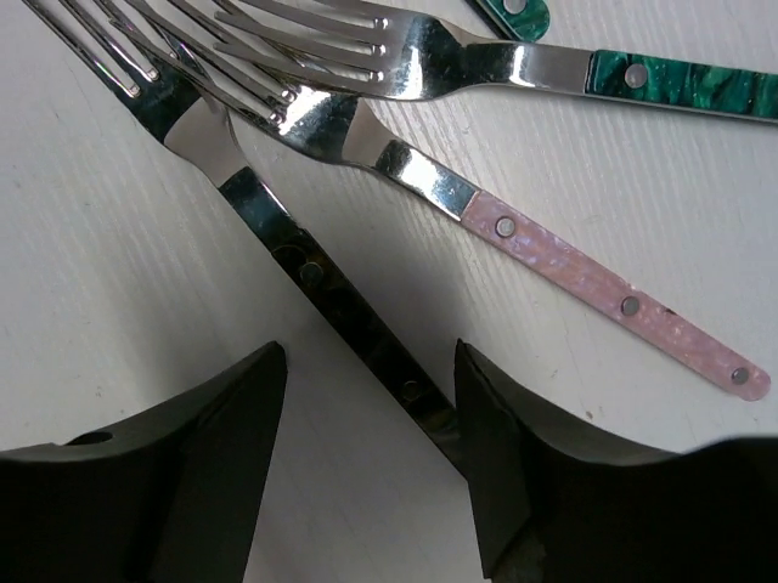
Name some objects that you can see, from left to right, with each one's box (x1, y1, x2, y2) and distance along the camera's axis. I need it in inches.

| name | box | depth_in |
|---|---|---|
| fork with black handle | [23, 0, 461, 471] | 5.3 |
| fork with black handle | [125, 0, 771, 401] | 5.3 |
| fork with black handle | [216, 0, 778, 123] | 5.2 |

